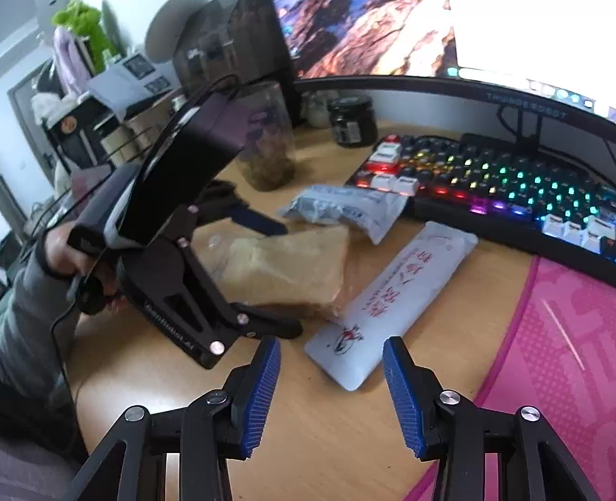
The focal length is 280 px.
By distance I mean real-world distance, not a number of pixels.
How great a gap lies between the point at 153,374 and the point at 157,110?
544 millimetres

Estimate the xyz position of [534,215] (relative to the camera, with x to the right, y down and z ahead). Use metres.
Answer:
(0.179, -0.031, 0.173)

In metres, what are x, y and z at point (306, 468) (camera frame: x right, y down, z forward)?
(-0.003, 0.120, 0.123)

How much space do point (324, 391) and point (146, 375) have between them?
15.4cm

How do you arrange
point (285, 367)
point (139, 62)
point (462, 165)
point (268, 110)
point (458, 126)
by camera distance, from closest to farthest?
point (285, 367)
point (462, 165)
point (268, 110)
point (458, 126)
point (139, 62)

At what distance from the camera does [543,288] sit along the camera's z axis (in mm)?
152

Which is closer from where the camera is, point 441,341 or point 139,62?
point 441,341

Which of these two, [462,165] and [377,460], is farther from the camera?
[462,165]

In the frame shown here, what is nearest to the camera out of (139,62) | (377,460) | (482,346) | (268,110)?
(377,460)

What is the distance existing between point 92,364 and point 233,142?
0.278 meters

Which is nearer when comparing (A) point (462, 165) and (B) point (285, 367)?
(B) point (285, 367)

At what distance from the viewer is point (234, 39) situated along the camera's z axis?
0.340 metres

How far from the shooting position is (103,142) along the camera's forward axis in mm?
523

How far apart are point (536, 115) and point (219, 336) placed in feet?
1.294

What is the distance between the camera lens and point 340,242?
0.695ft

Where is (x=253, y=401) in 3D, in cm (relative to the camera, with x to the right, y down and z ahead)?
(-1.7, 4.5, 7.6)

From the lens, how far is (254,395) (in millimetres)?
78

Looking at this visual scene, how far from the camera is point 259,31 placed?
36.0 cm

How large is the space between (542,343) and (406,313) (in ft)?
0.317

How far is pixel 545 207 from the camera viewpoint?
0.559 feet

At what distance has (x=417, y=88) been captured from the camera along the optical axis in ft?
0.742

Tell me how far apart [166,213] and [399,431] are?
0.542ft

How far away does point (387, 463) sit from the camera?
11.5 centimetres
